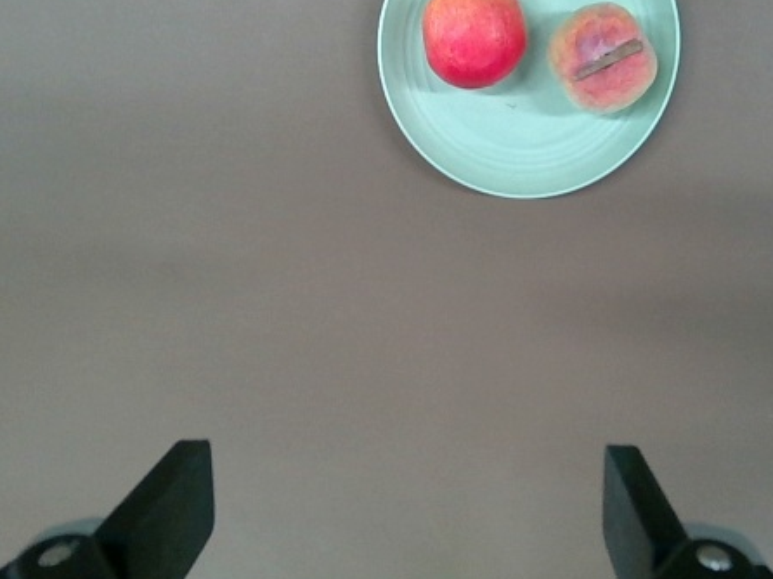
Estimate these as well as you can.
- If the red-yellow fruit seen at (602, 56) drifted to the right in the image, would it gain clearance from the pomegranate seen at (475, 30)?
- yes
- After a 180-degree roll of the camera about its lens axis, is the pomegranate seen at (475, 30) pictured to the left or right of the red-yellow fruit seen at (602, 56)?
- right
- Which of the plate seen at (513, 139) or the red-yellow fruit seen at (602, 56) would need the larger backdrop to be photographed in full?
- the plate
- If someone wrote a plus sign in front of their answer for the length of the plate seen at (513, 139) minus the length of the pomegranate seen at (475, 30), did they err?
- no
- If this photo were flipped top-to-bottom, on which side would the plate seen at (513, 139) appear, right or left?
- right
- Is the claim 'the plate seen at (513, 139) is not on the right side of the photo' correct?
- no
